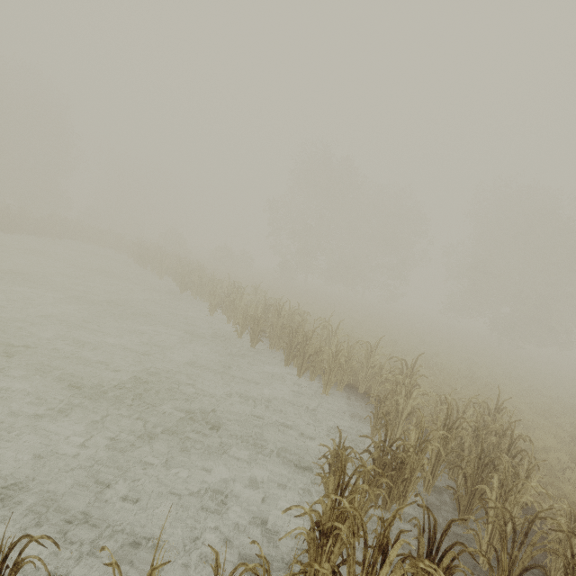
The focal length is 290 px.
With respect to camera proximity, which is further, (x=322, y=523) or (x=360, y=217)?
(x=360, y=217)

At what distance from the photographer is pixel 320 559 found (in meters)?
3.02

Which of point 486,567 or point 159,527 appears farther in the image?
point 486,567

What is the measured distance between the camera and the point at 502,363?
68.0 feet

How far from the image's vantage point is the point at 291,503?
4828 millimetres

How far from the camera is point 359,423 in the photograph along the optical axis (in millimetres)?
7891

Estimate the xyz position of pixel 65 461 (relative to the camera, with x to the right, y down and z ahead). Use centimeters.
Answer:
(-360, 280, 465)

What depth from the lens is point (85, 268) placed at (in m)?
18.1

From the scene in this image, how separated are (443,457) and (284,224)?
3424 cm

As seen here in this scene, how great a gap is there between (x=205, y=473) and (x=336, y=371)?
15.6 ft

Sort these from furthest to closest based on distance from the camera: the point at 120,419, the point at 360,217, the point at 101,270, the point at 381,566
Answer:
the point at 360,217 > the point at 101,270 > the point at 120,419 > the point at 381,566

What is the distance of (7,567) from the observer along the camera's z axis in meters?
2.57

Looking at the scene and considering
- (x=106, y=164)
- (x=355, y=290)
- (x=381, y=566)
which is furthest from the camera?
(x=106, y=164)

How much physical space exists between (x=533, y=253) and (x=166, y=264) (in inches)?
1284

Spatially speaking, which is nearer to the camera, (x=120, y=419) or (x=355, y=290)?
(x=120, y=419)

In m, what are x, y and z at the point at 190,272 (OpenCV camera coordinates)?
(-6.13, -0.99, 18.09)

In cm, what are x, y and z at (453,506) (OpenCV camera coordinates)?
(323, 427, 564)

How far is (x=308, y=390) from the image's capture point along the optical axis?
29.9 feet

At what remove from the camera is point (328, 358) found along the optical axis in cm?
879

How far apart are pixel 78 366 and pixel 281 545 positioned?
653cm
